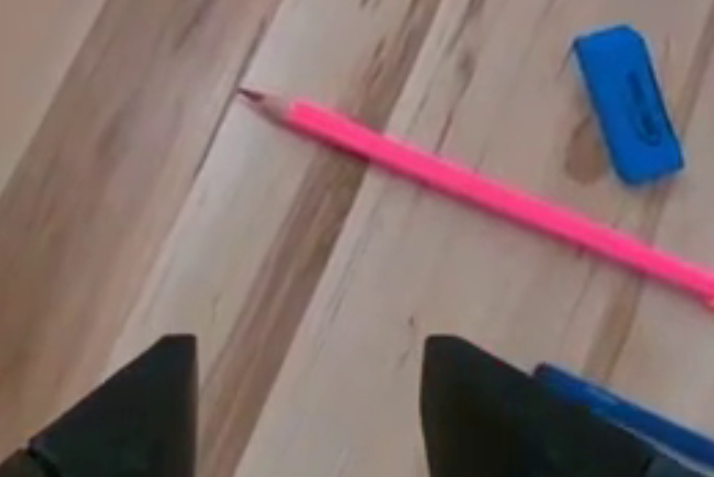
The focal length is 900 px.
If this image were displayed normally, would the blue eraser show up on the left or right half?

Right

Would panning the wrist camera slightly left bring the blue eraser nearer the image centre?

No

